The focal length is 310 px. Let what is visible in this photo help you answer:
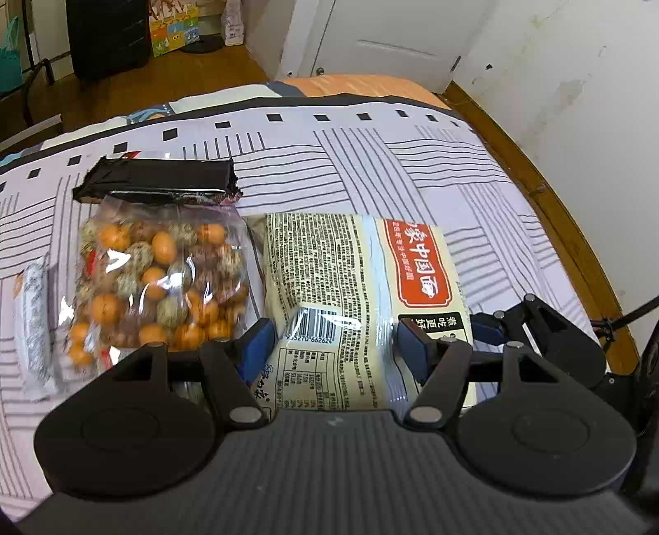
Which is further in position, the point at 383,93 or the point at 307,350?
the point at 383,93

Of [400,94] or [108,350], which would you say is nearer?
[108,350]

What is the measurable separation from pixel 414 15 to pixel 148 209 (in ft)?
4.536

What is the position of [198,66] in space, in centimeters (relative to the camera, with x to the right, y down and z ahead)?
(-60.0, -83.0, 107.5)

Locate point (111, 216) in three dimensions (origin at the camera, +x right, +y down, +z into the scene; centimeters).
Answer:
(-13.1, -2.2, 14.6)

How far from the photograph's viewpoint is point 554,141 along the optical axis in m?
1.087

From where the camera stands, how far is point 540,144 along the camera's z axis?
1160 mm

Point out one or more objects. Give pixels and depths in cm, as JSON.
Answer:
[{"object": "bed", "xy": [412, 156], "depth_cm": 32.5}, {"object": "noodle packet", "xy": [363, 288], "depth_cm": 15.1}, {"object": "white door", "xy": [370, 37], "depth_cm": 104.9}]

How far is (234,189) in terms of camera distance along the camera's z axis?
199 millimetres

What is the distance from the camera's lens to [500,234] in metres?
0.300

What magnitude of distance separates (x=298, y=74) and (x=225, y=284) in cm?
121.0

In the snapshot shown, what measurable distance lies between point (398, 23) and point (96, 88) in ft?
4.328

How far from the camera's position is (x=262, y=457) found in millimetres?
49

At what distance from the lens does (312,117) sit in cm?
31.8

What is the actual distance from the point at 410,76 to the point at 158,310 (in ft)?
5.205

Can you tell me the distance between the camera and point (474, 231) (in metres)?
0.289

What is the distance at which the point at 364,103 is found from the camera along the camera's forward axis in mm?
358

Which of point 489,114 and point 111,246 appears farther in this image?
point 489,114
